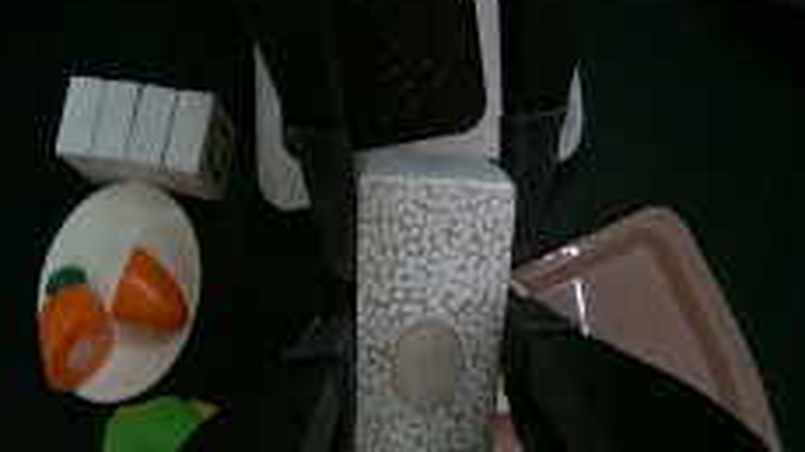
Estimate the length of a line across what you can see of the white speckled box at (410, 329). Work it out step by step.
Real size ≈ 3.2 cm
Edge pixels: (360, 328), (500, 331)
Size in pixels = √((500 - 360)² + (331 - 328)²) = 140 px
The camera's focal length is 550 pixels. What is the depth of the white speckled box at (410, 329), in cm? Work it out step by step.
Depth = focal length × real size / size in pixels = 550 × 3.2 / 140 = 12.6 cm
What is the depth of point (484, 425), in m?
0.132
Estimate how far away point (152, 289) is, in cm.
32.8
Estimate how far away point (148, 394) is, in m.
0.336
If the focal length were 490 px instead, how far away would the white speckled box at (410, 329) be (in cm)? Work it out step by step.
Depth = focal length × real size / size in pixels = 490 × 3.2 / 140 = 11.2 cm
